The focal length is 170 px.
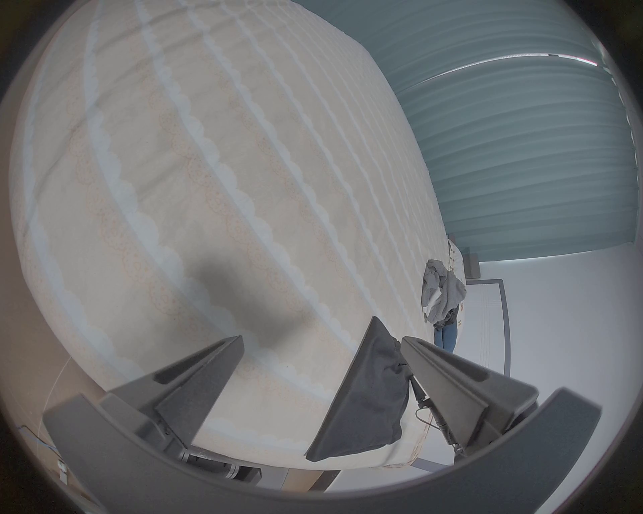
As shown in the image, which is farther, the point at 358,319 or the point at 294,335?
the point at 358,319

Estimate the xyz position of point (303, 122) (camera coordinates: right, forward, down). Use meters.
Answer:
(-0.023, 0.198, -0.181)

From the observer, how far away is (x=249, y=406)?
0.121 metres

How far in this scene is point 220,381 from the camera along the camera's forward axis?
0.216ft

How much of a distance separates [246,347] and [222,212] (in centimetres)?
11.4

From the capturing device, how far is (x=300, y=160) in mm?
191

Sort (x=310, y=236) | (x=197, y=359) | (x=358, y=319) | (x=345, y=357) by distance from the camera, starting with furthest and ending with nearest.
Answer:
(x=358, y=319), (x=345, y=357), (x=310, y=236), (x=197, y=359)

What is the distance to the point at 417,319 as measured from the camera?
0.449 m

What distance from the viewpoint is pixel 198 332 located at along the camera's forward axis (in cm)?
10.6

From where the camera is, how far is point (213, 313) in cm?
11.6

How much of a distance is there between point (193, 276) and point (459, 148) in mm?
1683

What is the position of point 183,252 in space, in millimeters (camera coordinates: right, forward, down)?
(-99, 105, -3)

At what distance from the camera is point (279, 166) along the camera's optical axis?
170 millimetres

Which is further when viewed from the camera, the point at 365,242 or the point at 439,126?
the point at 439,126

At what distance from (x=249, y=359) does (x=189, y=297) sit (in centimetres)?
7.2

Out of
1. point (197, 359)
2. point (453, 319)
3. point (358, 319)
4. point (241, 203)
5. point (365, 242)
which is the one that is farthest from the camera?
point (453, 319)

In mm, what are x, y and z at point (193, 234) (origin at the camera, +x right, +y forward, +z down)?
(-94, 111, -17)

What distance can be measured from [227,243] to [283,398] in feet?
0.526

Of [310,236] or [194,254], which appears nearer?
[194,254]

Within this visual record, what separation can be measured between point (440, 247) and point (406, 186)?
57.0 cm

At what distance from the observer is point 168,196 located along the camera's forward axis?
0.321 feet

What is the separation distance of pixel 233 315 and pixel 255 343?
32 millimetres

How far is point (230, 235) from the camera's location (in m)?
0.132
